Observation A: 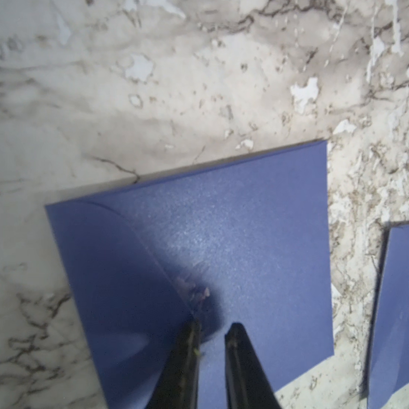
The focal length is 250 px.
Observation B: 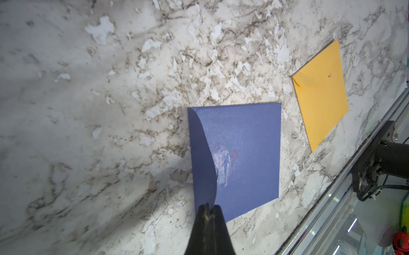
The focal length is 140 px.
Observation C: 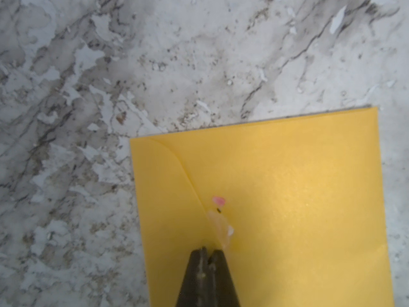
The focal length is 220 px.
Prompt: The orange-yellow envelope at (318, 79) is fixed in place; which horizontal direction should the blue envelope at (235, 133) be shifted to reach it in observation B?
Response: right

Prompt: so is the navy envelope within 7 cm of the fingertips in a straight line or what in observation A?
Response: yes

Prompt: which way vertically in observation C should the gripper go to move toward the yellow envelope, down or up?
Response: up

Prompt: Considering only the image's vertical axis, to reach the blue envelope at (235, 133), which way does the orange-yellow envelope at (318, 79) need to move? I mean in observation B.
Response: down

